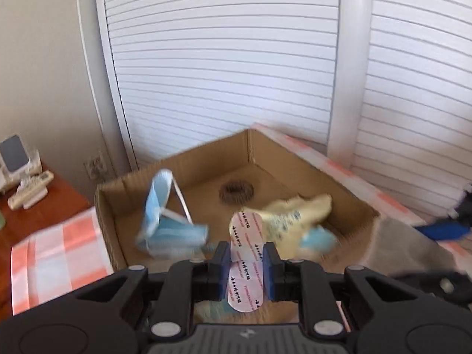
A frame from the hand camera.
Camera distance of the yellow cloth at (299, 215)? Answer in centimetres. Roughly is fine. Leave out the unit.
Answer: 31
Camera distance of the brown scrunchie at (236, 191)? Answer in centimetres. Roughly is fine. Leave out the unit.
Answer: 38
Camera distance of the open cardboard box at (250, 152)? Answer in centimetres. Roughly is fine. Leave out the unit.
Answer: 45
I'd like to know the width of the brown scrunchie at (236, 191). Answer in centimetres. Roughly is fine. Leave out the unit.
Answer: 5
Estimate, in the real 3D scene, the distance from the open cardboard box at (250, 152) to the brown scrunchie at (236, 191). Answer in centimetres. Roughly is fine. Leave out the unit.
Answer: 9
